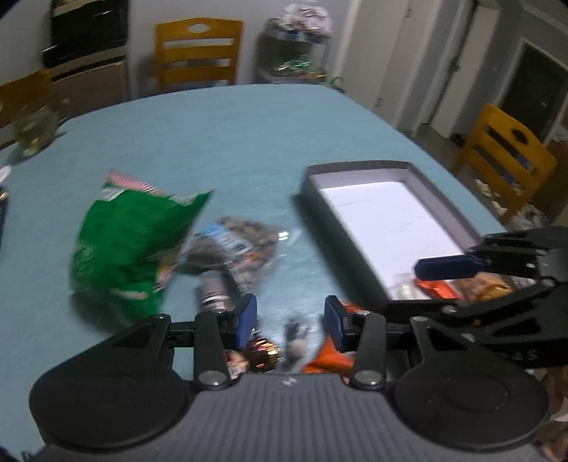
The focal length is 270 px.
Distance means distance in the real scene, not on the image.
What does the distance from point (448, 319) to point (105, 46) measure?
1.29 m

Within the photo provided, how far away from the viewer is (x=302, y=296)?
23.3 centimetres

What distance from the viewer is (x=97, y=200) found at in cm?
16.5

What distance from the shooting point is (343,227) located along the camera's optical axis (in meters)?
0.24

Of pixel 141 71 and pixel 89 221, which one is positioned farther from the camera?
pixel 141 71

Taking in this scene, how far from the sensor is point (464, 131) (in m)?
3.03

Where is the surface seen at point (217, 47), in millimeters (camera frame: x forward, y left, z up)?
(1005, 326, 902)

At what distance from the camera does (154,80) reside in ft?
3.62

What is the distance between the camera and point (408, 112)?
2421 millimetres

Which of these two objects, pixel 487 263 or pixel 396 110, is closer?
pixel 487 263

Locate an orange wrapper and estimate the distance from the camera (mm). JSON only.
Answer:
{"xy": [435, 289], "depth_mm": 245}

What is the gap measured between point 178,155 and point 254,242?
0.660 ft

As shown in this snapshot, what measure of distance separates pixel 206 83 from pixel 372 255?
4.443 ft

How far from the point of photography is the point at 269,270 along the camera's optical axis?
0.25 meters

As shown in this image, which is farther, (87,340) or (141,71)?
(141,71)

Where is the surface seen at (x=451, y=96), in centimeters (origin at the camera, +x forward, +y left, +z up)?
(267.6, -228.0, 186.6)

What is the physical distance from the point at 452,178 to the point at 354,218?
0.990ft

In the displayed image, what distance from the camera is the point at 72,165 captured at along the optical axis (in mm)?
299
